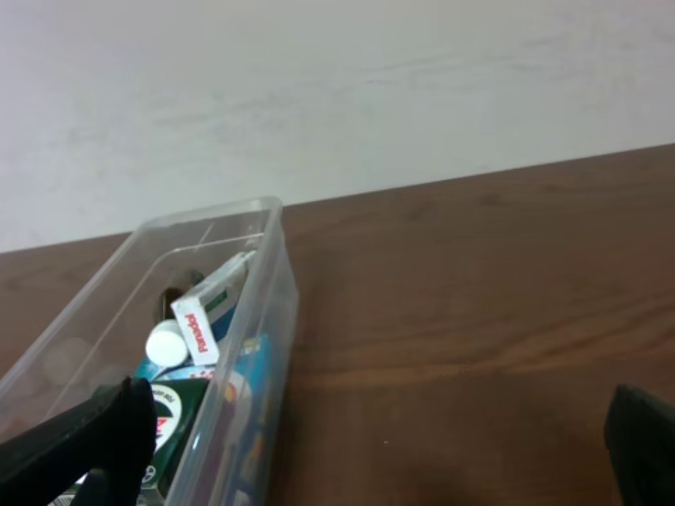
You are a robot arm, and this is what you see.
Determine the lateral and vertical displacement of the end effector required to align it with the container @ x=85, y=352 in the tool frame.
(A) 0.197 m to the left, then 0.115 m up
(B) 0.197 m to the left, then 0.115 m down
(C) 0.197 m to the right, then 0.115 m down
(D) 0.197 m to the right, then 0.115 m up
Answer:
B
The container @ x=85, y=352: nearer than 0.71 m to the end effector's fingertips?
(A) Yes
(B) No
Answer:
A
